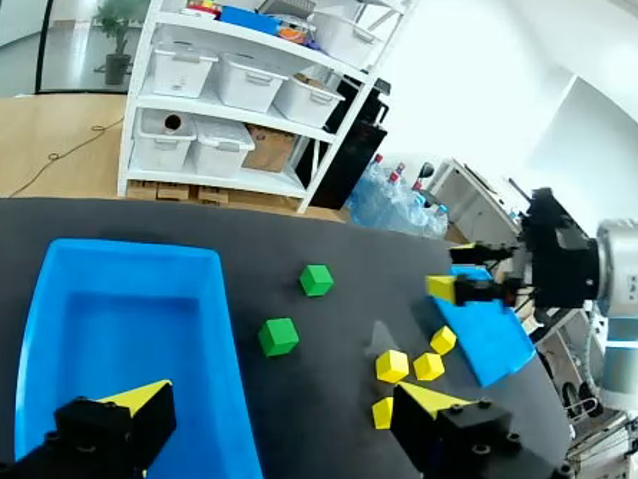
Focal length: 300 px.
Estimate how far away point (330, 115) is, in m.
1.62
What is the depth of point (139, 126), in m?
1.20
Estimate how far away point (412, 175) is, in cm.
235.1
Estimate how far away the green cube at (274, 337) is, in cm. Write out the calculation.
Actual size ≈ 4.0 cm
Edges: (260, 342), (295, 330)
Size in pixels = √((295 - 260)² + (342 - 330)²) = 37 px
Distance from the camera = focal length · actual size / size in pixels = 300 · 4.0 / 37 = 32.4 cm
